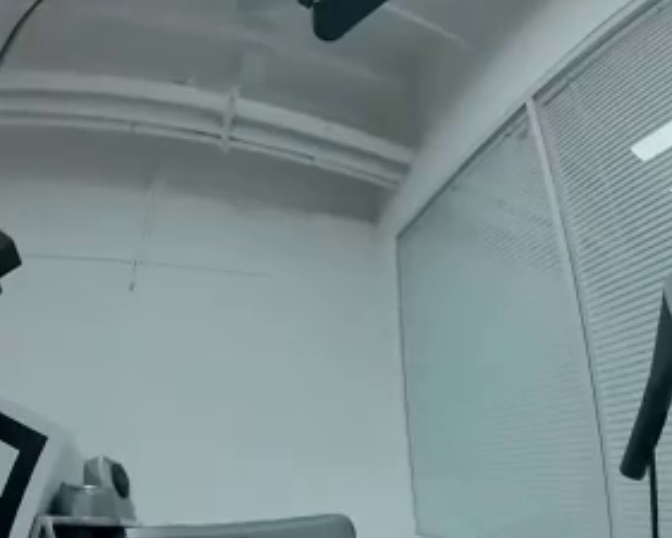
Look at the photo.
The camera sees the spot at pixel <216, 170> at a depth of 2.30 m.
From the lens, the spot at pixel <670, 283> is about 0.32 m away.
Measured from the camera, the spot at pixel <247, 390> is 1.68 m away.
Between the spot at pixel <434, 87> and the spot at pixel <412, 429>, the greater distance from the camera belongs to the spot at pixel <434, 87>.
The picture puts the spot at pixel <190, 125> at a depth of 1.87 m.
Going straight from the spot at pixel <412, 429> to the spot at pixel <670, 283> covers 1.43 m.
